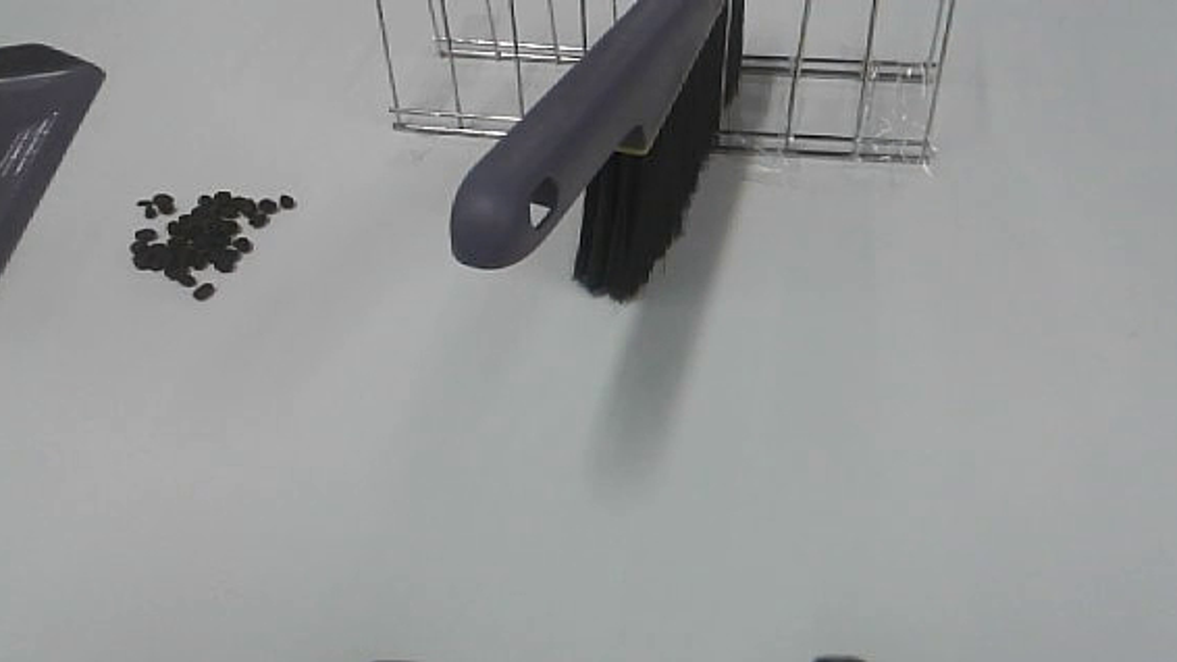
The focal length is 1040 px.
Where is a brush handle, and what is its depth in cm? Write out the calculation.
Pixel: (612, 103)
Edges: (550, 90), (612, 151)
Span in the image = √((612 − 550)² + (151 − 90)²) = 87 px
Real span ≈ 3.0 cm
Depth = focal length × real span / span in the image = 1040 × 3.0 / 87 = 35.9 cm
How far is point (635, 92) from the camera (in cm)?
38.1
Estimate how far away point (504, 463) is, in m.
0.441
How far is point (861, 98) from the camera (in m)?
0.584
